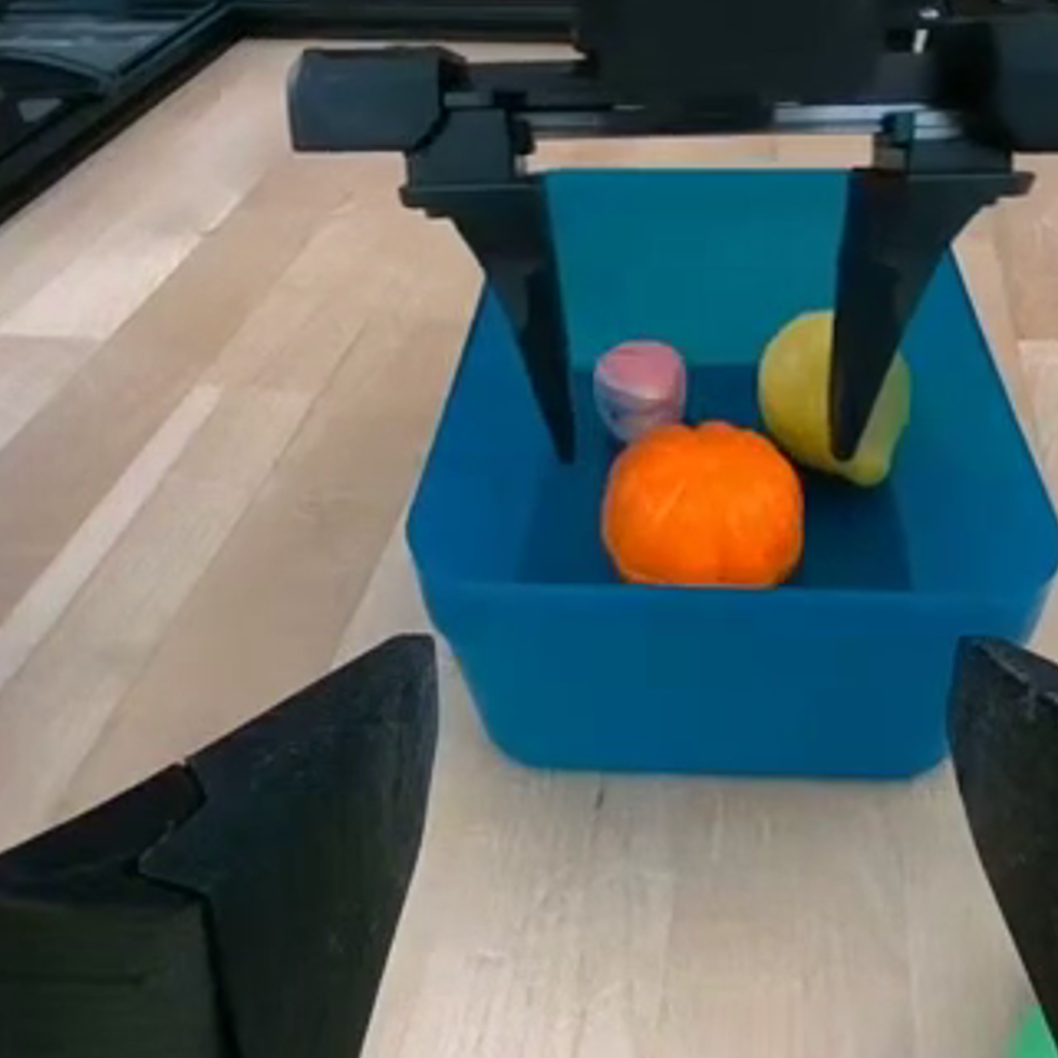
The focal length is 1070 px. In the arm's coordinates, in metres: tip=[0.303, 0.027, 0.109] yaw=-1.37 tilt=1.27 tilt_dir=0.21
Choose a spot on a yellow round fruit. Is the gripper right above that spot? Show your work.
Yellow round fruit: pixel (805, 393)
Spot straight below the gripper: below the image
Error right in the image ≈ 0.045 m
Error up in the image ≈ 0.184 m
Image right, in the arm's axes = (cos(yaw), sin(yaw)) = (cos(-1.37), sin(-1.37)) = (0.199, -0.980)
Image up, in the arm's axes = (-sin(yaw), cos(yaw)) = (0.980, 0.199)
Move = error right · image right + error up · image up = 0.045 · (0.199, -0.980) + 0.184 · (0.980, 0.199) = (0.189, -0.007) m
Target = tip + move = (0.303, 0.027) + (0.189, -0.007) = (0.492, 0.020) m
Length of the move = √(0.189² + (-0.007)²) = 0.189 m
Lined up (within 0.02 m)? 0.189 ≥ 0.02, so no
